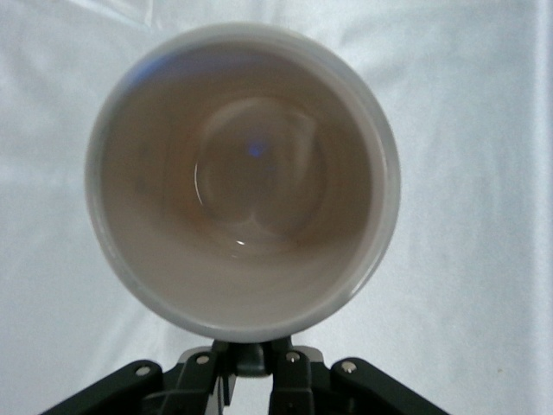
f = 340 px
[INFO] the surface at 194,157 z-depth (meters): 0.17
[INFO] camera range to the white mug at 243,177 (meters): 0.18
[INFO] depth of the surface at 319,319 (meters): 0.11
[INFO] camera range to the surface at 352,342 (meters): 0.24
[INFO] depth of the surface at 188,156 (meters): 0.17
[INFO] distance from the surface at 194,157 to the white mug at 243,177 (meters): 0.03
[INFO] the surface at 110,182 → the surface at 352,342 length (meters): 0.20
